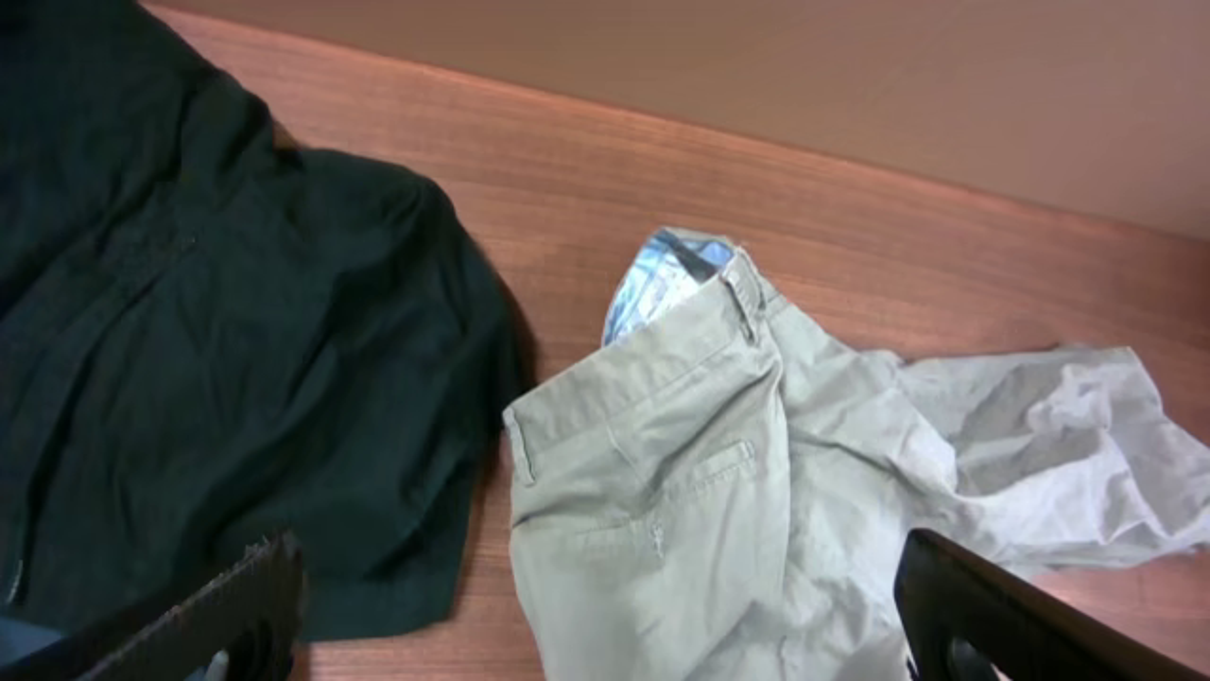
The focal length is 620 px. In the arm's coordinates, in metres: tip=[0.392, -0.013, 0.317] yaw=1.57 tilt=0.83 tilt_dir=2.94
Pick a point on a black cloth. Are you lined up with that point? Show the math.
Black cloth: pixel (261, 375)
Spot straight below the gripper: (490, 562)
Offset right in the picture ≈ -0.127 m
Offset up in the picture ≈ 0.087 m
Picture right, in the arm's axes = (cos(yaw), sin(yaw)) = (cos(1.57), sin(1.57)) = (0.001, 1.000)
Picture up, in the arm's axes = (-sin(yaw), cos(yaw)) = (-1.000, 0.001)
Move = offset right × picture right + offset up × picture up = -0.127 × (0.001, 1.000) + 0.087 × (-1.000, 0.001) = (-0.087, -0.127) m
Target = tip + move = (0.392, -0.013) + (-0.087, -0.127) = (0.305, -0.140) m
Length of the move = √((-0.087)² + (-0.127)²) = 0.154 m
Lined up (within 0.02 m)? 0.154 ≥ 0.02, so no
